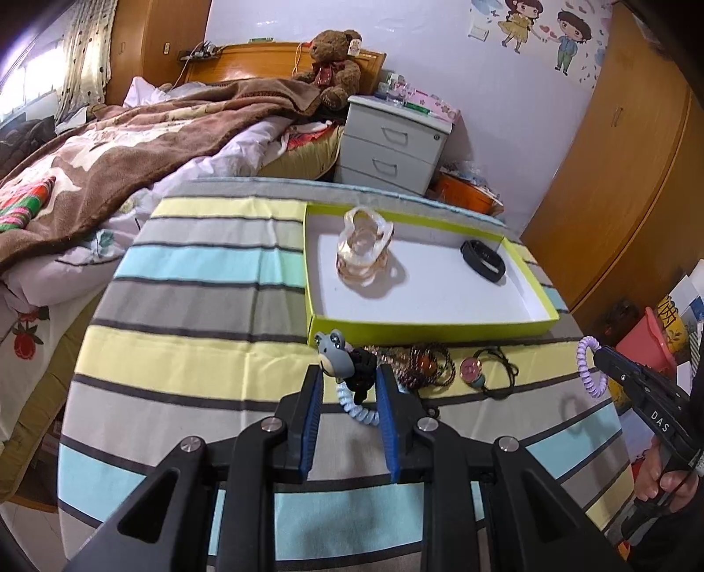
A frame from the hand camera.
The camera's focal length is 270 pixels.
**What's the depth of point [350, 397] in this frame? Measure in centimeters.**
Relative to the camera, point [350, 397] sits at a depth of 16.9 centimeters.

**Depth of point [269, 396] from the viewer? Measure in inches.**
The camera is separated from point [269, 396] by 6.3 inches.

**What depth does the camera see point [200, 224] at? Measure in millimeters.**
From the lens, point [200, 224] is about 255 millimeters away.

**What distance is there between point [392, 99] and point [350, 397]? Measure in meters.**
Point [392, 99] and point [350, 397] are 1.196 meters apart.

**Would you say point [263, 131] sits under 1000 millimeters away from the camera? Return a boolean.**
true

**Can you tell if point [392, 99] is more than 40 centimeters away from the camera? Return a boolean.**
true

